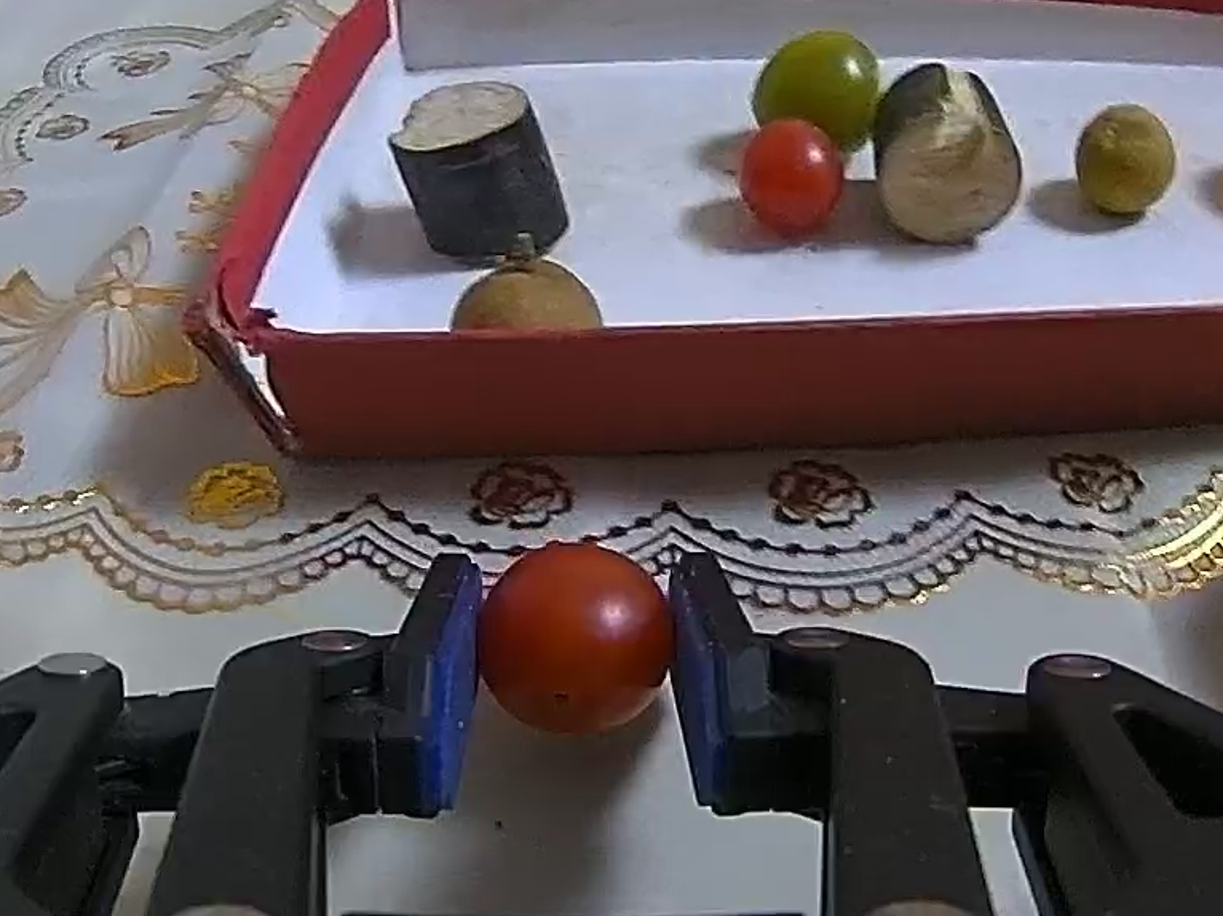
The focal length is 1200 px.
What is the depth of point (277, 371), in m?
0.199
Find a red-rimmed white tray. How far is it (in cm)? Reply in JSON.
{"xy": [1201, 311], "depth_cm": 19.6}
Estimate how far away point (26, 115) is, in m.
0.367
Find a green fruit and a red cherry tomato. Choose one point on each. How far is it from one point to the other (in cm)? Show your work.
Green fruit: at (819, 74), depth ≈ 29.8 cm
Red cherry tomato: at (792, 168), depth ≈ 27.4 cm
Offset in the image plane ≈ 3.0 cm
Depth offset = 29.8 − 27.4 = 2.4 cm
Distance = √(offset in the image plane² + depth offset²) = √(3.0² + 2.4²) = 3.8 cm
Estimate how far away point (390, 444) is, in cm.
21.3
